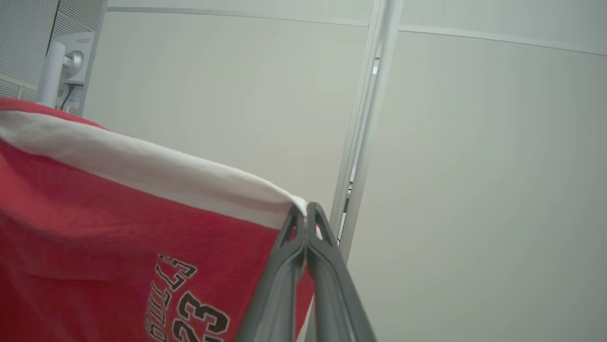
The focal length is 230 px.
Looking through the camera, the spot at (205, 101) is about 76.1 cm away.
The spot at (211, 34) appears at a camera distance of 76.4 cm.
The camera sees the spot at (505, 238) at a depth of 59.5 cm.
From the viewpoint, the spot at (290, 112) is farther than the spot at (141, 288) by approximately 57.5 cm.
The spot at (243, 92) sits 74.1 cm from the camera.
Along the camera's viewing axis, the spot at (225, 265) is 12.1 cm out.
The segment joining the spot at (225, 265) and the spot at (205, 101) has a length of 77.3 cm.
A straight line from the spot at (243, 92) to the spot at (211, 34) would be 23.6 cm long.
